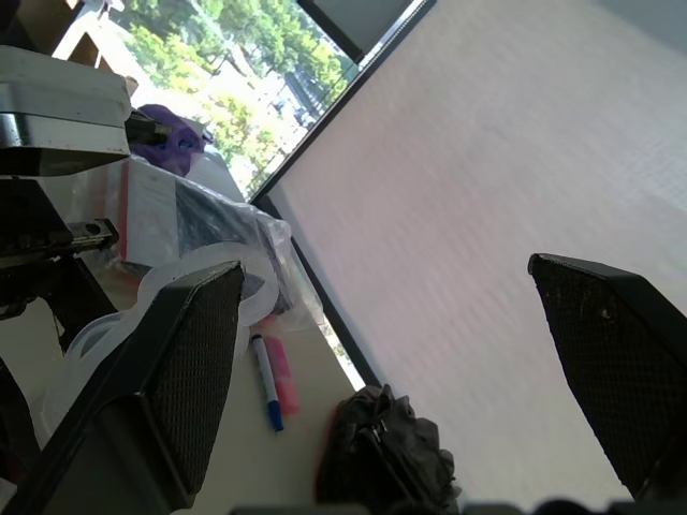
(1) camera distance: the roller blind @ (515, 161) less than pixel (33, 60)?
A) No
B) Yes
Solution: A
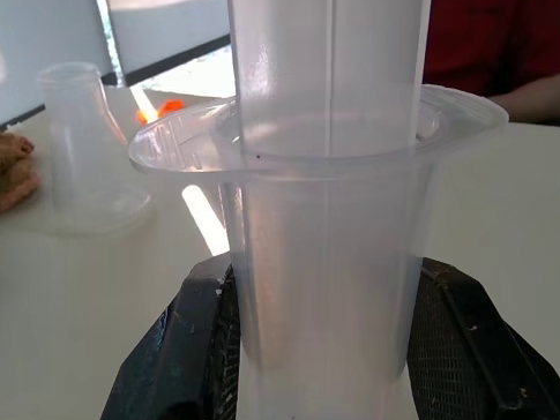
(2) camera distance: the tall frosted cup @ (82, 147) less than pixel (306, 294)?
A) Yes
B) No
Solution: B
